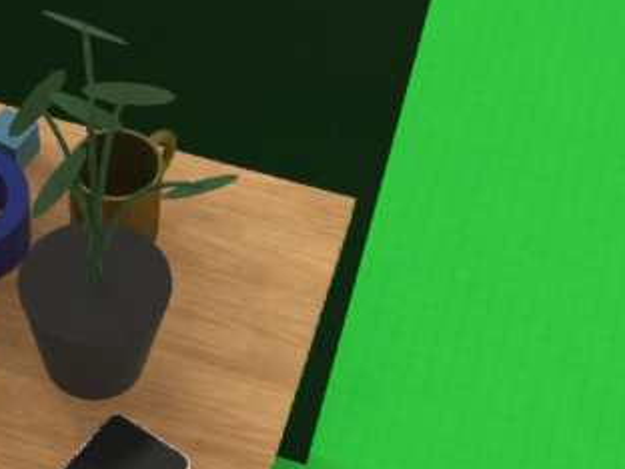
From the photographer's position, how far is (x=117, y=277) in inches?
37.91

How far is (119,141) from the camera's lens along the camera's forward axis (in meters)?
1.082

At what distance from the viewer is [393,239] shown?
2328 mm

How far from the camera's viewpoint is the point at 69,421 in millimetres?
997
